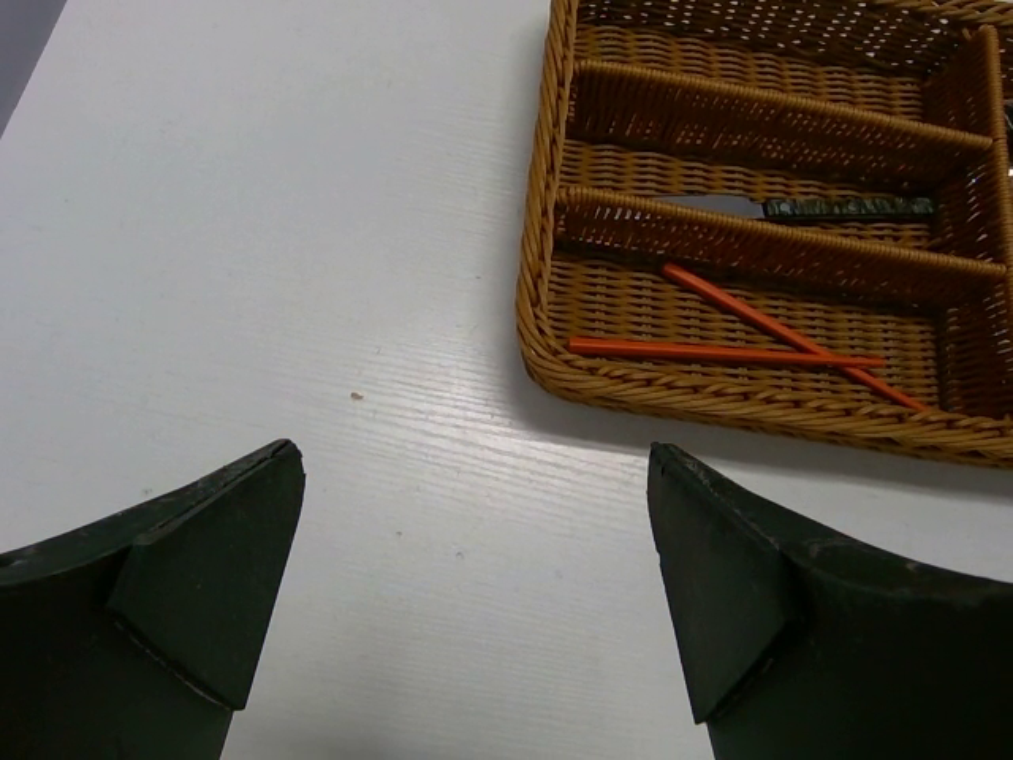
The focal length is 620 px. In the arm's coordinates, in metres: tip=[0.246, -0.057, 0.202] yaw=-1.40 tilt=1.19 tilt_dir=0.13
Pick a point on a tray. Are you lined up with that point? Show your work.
Tray: pixel (542, 317)
Going straight down, the gripper lands at: (445, 525)
Offset right in the image ≈ 0.042 m
Offset up in the image ≈ 0.094 m
Image right, in the arm's axes = (cos(yaw), sin(yaw)) = (cos(-1.40), sin(-1.40)) = (0.170, -0.985)
Image up, in the arm's axes = (-sin(yaw), cos(yaw)) = (0.985, 0.170)
Move = offset right × image right + offset up × image up = 0.042 × (0.170, -0.985) + 0.094 × (0.985, 0.170) = (0.100, -0.025) m
Goal = tip + move = (0.246, -0.057) + (0.100, -0.025) = (0.346, -0.082) m
Distance to move = √(0.100² + (-0.025)²) = 0.103 m
Lined up (within 0.02 m)? 0.103 ≥ 0.02, so no
